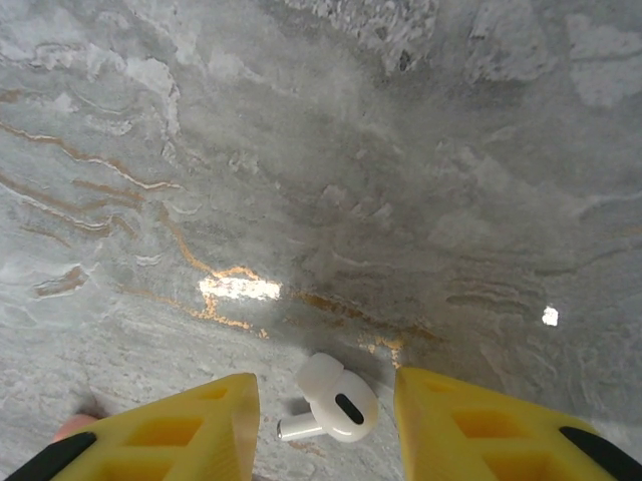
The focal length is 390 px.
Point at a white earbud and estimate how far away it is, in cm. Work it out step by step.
Position in the image: (342, 401)
Edges: (305, 397), (374, 424)
Span in the image = √((374 - 305)² + (424 - 397)²) = 74 px
True span ≈ 1.8 cm
Depth = focal length × true span / span in the image = 390 × 1.8 / 74 = 9.5 cm
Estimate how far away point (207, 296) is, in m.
0.108
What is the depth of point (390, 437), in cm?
10.8
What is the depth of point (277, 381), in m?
0.112
